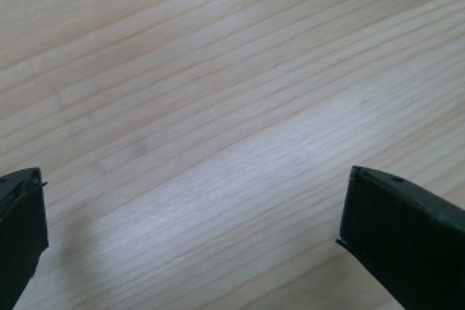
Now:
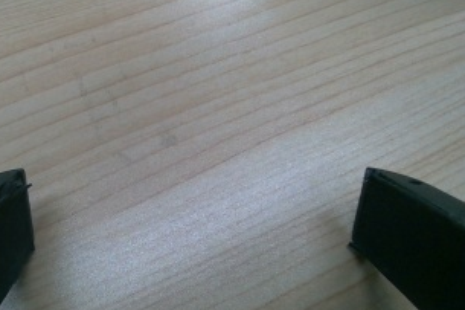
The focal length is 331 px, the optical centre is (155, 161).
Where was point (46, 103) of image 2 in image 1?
[28, 119]
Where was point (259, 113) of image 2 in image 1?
[224, 119]
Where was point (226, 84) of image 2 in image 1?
[193, 92]
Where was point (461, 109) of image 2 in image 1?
[413, 105]
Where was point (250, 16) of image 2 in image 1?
[218, 20]
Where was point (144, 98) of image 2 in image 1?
[117, 110]
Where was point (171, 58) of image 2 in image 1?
[142, 69]
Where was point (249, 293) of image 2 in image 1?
[210, 286]
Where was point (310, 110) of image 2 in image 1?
[271, 114]
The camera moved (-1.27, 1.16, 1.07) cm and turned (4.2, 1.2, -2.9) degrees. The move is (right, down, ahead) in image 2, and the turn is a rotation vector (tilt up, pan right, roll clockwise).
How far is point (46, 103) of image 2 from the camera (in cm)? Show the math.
Match in image 1: (28, 119)
Lens distortion: small
With the camera's turn undone = (28, 119) rotated by (-4.2, -1.2, 2.9) degrees = (23, 137)
Shift in y = 137 - 103 = 34 px
Pixels from centre = 137 - 161 = -24 px
Depth = (focal length × move down - pixels from centre × move ahead) / shift = (331 × 1.16 - (-24) × 1.07) / 34 = (383.96 - (-25.68)) / 34 = 409.64 / 34 = 12.0 cm
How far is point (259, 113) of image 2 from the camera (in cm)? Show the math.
Match in image 1: (224, 119)
Lens distortion: small
With the camera's turn undone = (224, 119) rotated by (-4.2, -1.2, 2.9) degrees = (218, 147)
Shift in x = 218 - 259 = -41 px
Pixels from centre = 218 - 155 = 63 px
Depth = (focal length × move right - pixels from centre × move ahead) / shift = (331 × (-1.27) - 63 × 1.07) / (-41) = (-420.37 - 67.41) / (-41) = -487.78 / (-41) = 11.9 cm
